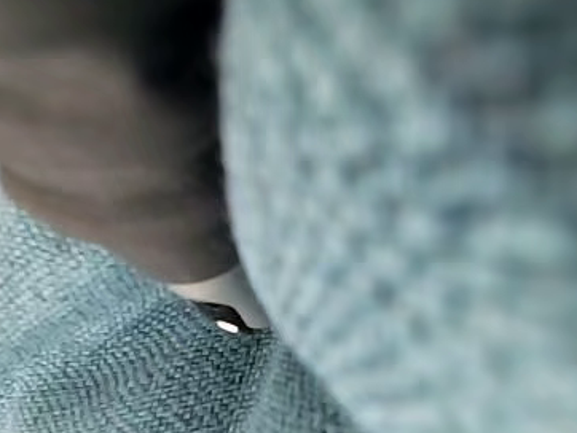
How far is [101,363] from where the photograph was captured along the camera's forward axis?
100mm

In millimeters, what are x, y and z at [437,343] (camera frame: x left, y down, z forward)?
(-15, 13, 51)

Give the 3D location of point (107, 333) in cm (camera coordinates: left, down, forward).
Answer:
(3.7, 2.4, 10.2)

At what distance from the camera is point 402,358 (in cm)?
5.5

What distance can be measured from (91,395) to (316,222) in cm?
6.9

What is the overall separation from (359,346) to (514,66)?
34 mm

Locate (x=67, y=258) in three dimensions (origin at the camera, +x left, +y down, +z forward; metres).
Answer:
(0.045, 0.009, 0.103)

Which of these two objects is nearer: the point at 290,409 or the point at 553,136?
the point at 553,136

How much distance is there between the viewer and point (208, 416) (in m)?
0.087

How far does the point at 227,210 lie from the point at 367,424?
36 millimetres

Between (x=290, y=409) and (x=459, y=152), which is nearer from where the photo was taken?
(x=459, y=152)

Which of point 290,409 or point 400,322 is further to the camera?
point 290,409

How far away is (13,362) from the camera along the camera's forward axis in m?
0.109

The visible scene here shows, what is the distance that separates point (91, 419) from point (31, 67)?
0.070m

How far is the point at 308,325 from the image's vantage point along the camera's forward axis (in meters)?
0.066

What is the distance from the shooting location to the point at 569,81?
0.139 feet

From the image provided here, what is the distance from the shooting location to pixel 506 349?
0.047 meters

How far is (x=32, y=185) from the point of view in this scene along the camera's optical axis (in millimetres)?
74

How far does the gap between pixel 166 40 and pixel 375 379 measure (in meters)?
0.044

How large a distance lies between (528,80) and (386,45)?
0.013 m

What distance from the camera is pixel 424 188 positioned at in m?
0.048
